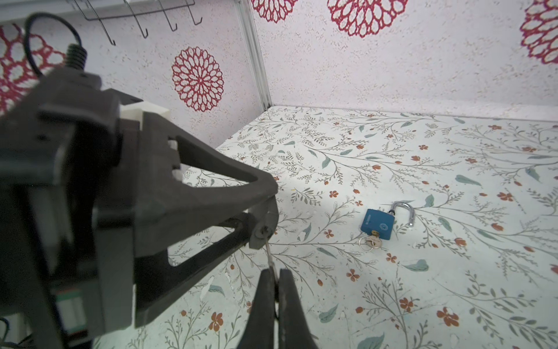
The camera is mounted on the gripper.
1. Depth order question: does the point at (310,149) come after the point at (398,252) going away from the camera? Write 1 for yes and 0 for no.
1
2. distance camera the point at (149,43)
(in inches)
18.9 inches.
3. What depth does the camera see the point at (239,42) at? (in inches)
26.8 inches.
